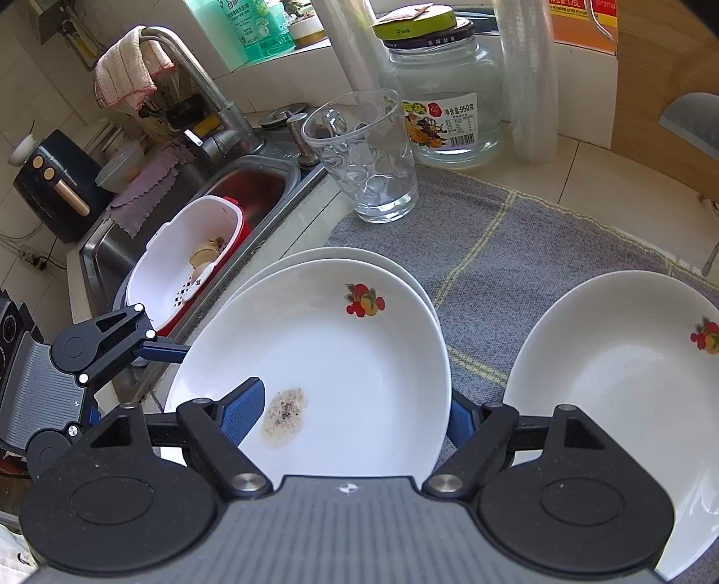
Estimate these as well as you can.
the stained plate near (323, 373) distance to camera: 17.0cm.
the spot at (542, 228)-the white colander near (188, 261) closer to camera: The spot at (542, 228).
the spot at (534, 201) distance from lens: 23.5cm.
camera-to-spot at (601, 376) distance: 15.5cm.
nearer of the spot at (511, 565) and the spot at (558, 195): The spot at (511, 565).
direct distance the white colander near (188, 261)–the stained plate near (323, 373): 41.3cm.
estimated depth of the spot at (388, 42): 21.4cm.
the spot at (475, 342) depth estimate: 20.0cm.
